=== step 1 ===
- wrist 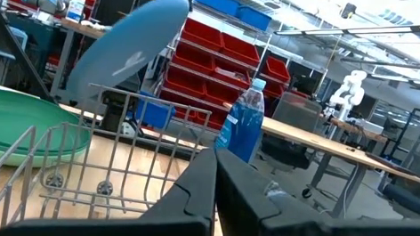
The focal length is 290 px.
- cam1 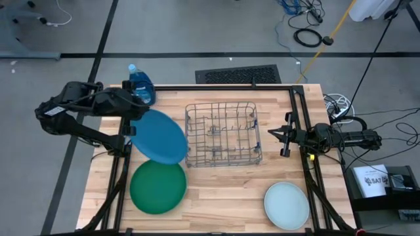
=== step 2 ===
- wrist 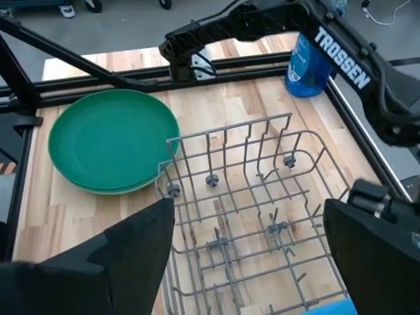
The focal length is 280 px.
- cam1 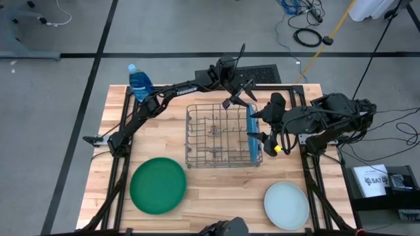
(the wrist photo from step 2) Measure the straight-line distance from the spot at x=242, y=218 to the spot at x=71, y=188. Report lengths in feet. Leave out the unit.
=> 1.1
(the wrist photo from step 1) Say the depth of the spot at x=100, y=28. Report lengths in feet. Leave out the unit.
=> 8.2
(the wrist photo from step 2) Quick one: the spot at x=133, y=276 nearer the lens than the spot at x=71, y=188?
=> yes
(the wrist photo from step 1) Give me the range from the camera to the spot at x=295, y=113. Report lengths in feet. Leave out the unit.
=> 11.1
